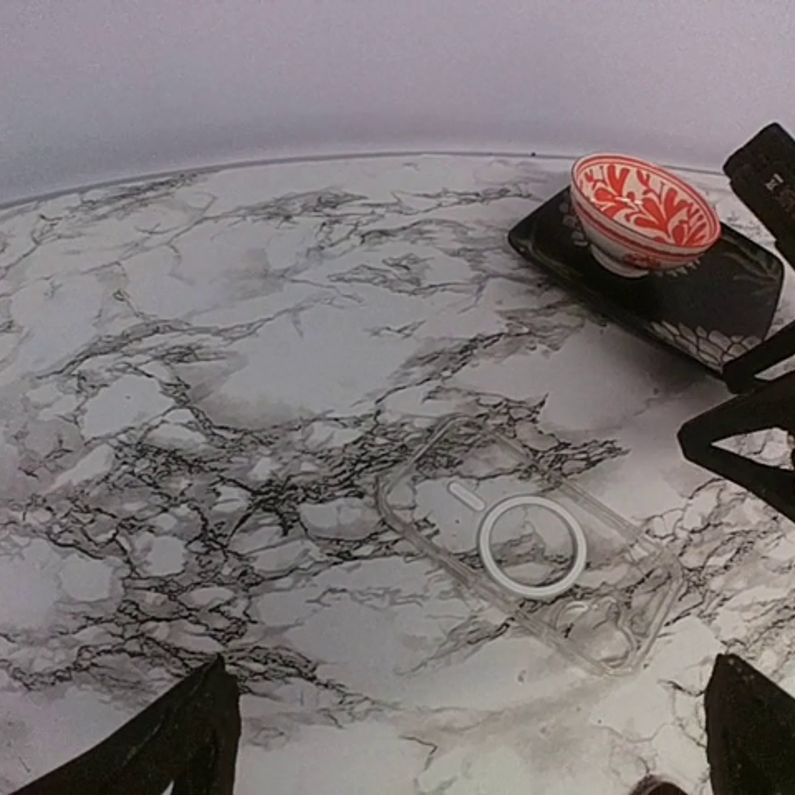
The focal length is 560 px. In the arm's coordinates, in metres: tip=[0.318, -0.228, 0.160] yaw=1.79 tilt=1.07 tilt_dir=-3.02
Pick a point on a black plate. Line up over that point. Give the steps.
Black plate: at (708, 310)
Where the gripper would land: (413, 734)
Error right in the image ≈ 0.208 m
Error up in the image ≈ 0.279 m
Image right, in the arm's axes = (cos(yaw), sin(yaw)) = (cos(1.79), sin(1.79)) = (-0.217, 0.976)
Image up, in the arm's axes = (-sin(yaw), cos(yaw)) = (-0.976, -0.217)
Move = error right × image right + error up × image up = 0.208 × (-0.217, 0.976) + 0.279 × (-0.976, -0.217) = (-0.317, 0.142) m
Goal = tip + move = (0.318, -0.228) + (-0.317, 0.142) = (0.001, -0.086) m
Distance to move = √((-0.317)² + 0.142²) = 0.347 m
Lined up already (within 0.02 m)? 0.347 ≥ 0.02, so no
